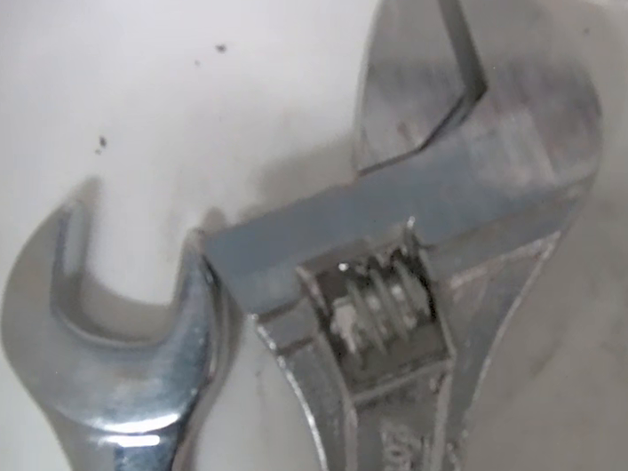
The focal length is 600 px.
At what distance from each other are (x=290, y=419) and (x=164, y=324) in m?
0.024

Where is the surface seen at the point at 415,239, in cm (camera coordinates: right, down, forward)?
(1.4, 0.1, 8.1)

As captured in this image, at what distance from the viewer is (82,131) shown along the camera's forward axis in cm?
9.8

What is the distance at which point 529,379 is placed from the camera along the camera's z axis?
0.094 meters

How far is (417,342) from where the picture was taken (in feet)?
0.262

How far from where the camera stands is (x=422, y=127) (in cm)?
8.3

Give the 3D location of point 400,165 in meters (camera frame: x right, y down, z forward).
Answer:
(0.012, -0.008, 0.082)

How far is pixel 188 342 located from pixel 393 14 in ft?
0.175

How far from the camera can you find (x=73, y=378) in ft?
0.313

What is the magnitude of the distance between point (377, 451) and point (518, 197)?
1.50 inches

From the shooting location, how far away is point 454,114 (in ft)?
0.272

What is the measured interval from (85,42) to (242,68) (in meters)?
0.023

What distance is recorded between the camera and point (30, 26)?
98 mm

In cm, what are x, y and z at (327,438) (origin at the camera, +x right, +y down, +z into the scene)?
(0.2, 2.6, 7.9)

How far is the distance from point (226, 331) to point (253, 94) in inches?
1.34

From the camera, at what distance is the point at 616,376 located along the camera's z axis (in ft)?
0.302

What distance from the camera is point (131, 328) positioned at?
0.322 ft

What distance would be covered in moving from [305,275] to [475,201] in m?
0.025
